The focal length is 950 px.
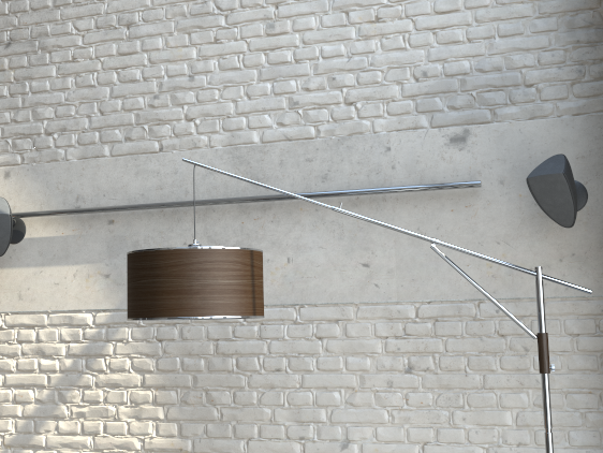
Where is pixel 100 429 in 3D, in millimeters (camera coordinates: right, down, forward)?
(-1004, 1014, 4710)

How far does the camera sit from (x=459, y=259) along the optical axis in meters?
4.28

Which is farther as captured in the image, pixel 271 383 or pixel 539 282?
pixel 271 383

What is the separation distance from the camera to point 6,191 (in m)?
5.00

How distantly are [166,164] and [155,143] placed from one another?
0.43 feet

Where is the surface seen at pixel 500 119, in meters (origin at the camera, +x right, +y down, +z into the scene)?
(0.88, -0.48, 4.29)

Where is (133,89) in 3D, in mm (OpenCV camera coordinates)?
(-866, -706, 4834)

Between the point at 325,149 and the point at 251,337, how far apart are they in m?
0.96

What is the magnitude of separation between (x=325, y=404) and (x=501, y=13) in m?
1.94

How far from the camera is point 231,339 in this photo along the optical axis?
15.0 feet

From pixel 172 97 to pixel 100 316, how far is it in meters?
1.17

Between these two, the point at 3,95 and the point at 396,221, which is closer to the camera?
the point at 396,221

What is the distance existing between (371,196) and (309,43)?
0.82 meters

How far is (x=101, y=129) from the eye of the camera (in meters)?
4.88

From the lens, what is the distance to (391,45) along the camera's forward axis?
4463 millimetres

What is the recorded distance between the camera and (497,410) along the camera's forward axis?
13.7 ft

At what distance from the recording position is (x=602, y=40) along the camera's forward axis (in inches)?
165

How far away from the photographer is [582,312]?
4.12m

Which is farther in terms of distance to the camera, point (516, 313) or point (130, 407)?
point (130, 407)

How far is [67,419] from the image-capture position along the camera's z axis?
4778 mm

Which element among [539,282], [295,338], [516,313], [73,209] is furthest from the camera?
[73,209]

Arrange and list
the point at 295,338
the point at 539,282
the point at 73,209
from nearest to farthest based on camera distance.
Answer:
the point at 539,282 → the point at 295,338 → the point at 73,209

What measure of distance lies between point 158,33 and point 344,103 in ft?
3.51
